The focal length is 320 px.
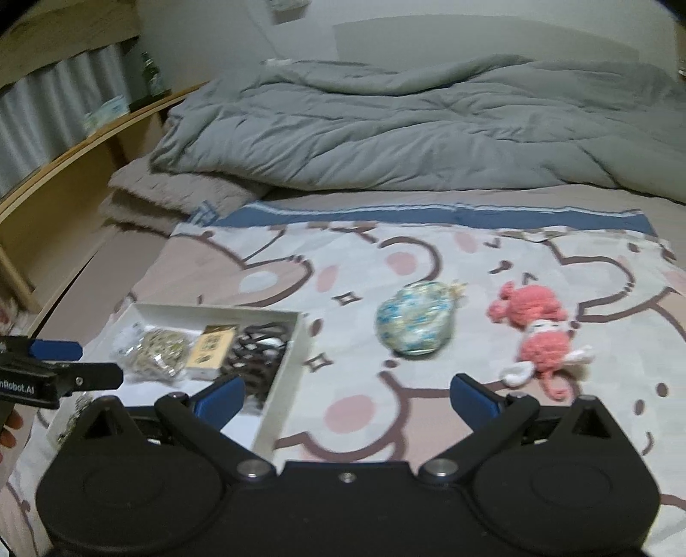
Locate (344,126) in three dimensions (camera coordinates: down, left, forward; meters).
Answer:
(-0.384, 0.011, 0.643)

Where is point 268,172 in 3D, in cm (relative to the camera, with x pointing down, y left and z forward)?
(-27.5, 17.8, 64.7)

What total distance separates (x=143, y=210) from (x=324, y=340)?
666 millimetres

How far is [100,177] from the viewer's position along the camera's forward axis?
0.844 meters

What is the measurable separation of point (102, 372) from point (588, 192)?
0.804 metres

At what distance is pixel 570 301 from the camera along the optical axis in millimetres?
337

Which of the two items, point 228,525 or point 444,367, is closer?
point 228,525

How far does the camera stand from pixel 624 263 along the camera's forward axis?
345 millimetres

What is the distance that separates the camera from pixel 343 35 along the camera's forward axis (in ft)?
2.731

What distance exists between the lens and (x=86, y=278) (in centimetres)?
60.6

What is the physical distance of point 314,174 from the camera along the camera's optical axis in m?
0.651

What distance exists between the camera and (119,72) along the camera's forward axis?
0.823 meters

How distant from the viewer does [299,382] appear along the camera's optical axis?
332mm

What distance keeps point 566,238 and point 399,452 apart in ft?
1.298

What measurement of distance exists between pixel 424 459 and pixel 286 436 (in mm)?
133

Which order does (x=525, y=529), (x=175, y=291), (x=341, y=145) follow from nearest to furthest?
(x=525, y=529) → (x=175, y=291) → (x=341, y=145)

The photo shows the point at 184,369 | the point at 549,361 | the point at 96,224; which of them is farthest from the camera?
the point at 96,224

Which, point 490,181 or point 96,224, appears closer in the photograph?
point 490,181

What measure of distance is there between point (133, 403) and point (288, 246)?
344 mm

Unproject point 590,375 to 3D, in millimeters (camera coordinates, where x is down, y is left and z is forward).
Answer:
(82, -254, 260)

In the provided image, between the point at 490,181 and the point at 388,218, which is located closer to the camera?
the point at 388,218

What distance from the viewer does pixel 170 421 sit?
69 mm

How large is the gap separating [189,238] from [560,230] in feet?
2.171
